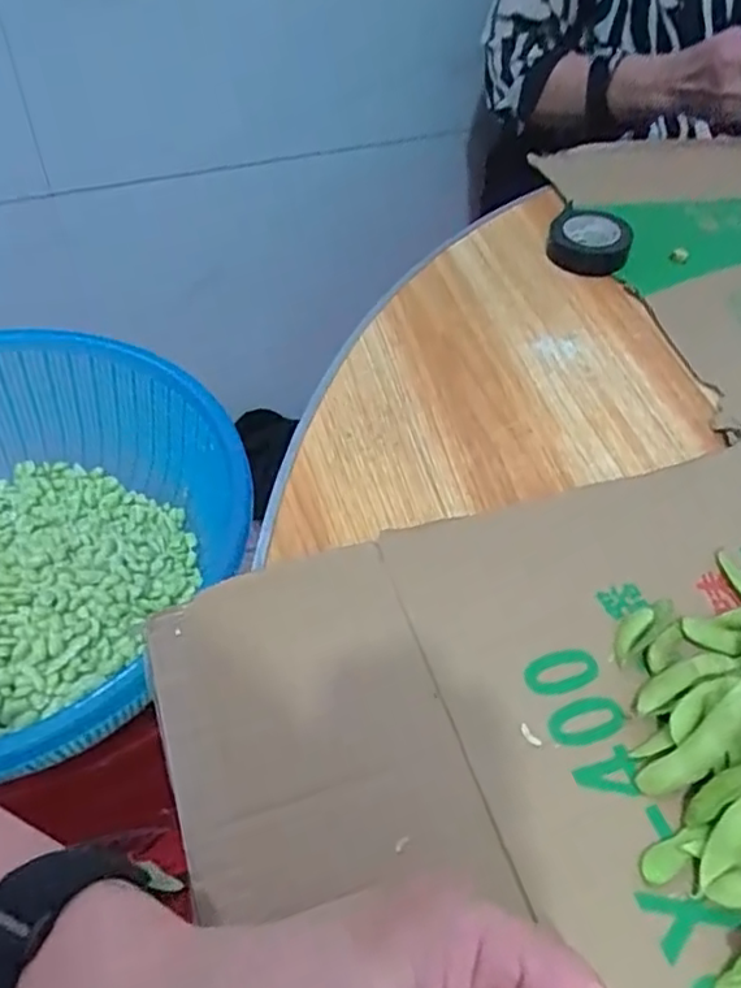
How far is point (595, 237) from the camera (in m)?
0.55
